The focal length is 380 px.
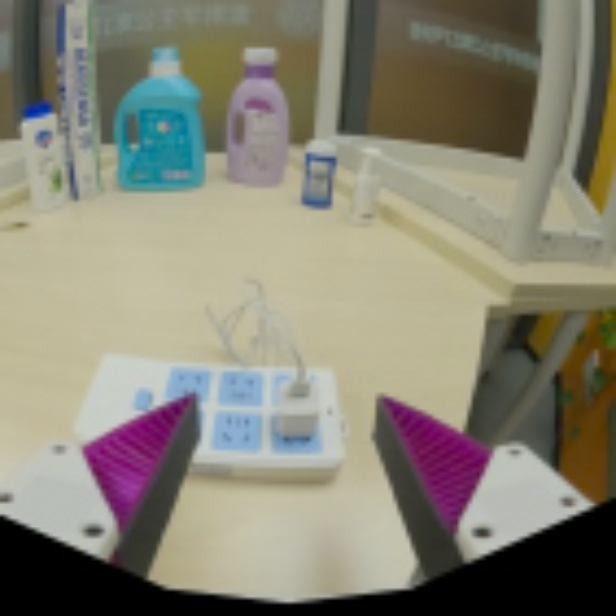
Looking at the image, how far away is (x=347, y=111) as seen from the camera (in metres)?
0.90

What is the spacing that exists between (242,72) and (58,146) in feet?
1.82

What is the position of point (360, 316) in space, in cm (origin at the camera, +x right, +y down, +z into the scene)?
(5.9, 1.1, 43.0)

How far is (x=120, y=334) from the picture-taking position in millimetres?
369

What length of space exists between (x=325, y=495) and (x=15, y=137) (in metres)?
1.35

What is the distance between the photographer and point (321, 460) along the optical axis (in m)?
0.25

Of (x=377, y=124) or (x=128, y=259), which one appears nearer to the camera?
(x=128, y=259)

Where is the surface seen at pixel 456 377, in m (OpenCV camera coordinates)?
(0.149, 0.073, 0.362)

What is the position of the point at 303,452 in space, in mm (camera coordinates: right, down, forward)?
(-2, 102, 255)

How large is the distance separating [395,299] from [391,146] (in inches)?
21.51

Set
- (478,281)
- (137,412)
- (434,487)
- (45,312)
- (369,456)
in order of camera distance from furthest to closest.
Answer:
(478,281)
(45,312)
(369,456)
(137,412)
(434,487)

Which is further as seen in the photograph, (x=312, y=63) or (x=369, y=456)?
(x=312, y=63)

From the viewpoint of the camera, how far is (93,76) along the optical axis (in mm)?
538

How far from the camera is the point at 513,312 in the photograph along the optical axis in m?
0.49

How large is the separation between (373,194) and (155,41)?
77.0 centimetres

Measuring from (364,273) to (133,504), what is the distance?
0.45 metres

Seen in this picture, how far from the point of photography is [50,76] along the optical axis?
79.2cm

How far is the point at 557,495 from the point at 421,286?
0.43m

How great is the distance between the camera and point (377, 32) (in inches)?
32.02

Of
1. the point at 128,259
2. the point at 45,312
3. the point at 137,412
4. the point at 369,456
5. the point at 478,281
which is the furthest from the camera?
the point at 478,281

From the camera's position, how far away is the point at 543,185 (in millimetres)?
438

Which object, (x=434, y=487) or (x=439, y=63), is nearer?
(x=434, y=487)

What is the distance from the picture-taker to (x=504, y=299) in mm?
480
